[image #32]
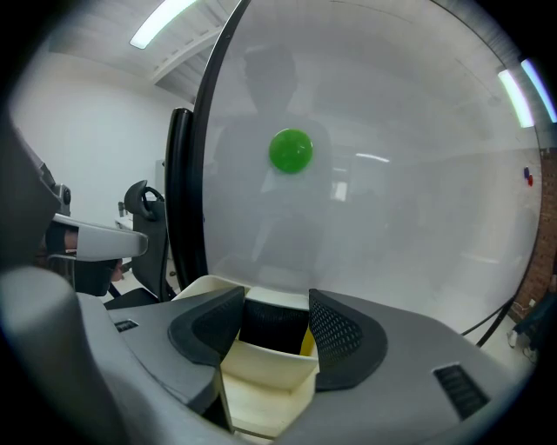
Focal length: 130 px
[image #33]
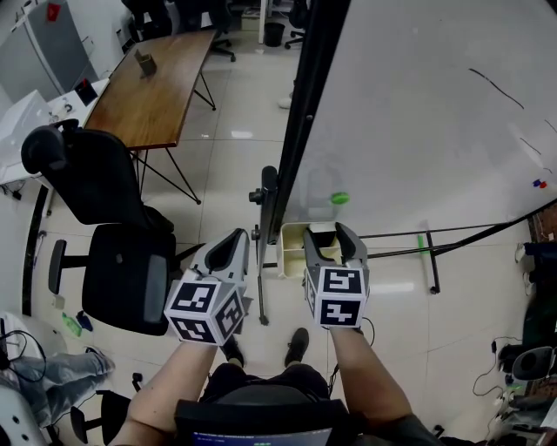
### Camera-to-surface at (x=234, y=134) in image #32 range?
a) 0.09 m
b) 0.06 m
a

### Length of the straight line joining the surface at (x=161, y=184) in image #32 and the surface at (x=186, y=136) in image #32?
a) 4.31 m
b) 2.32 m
b

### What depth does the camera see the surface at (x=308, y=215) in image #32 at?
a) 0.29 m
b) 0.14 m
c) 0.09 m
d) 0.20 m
c

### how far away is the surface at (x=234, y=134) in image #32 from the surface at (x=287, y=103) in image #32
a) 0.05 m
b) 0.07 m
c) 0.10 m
a

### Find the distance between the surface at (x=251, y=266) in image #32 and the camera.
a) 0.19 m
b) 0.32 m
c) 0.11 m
c

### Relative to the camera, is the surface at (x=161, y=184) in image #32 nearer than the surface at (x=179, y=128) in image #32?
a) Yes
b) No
b

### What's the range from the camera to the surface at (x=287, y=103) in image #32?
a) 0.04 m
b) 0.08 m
b

